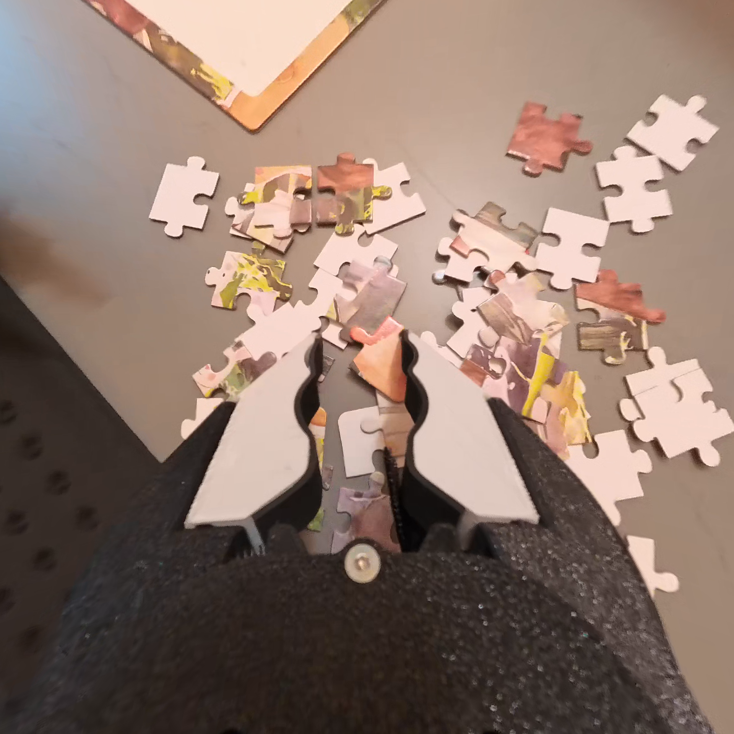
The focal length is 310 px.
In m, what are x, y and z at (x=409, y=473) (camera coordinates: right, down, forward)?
(0.010, 0.025, 0.072)

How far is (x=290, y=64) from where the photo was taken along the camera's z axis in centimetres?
18.0

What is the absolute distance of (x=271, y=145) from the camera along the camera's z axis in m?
0.176

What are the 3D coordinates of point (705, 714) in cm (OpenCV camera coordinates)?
(14.2, 14.6, 12.9)

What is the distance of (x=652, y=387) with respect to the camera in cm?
14.7

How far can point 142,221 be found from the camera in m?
0.173

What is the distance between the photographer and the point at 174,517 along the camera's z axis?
0.062 m

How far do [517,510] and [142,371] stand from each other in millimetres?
180

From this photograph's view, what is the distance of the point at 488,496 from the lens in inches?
2.59

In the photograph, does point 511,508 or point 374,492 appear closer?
point 511,508

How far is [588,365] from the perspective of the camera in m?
0.152

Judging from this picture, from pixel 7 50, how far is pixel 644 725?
384mm

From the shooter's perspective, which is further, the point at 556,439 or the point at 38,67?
the point at 38,67

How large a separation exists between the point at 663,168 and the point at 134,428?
12.12 inches

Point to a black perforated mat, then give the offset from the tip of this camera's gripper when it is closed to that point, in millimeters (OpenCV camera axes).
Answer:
(59, 437), offset (-140, 47, -11)

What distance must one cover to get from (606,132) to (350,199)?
14.3 cm

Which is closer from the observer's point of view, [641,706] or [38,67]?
[641,706]

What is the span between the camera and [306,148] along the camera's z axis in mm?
175
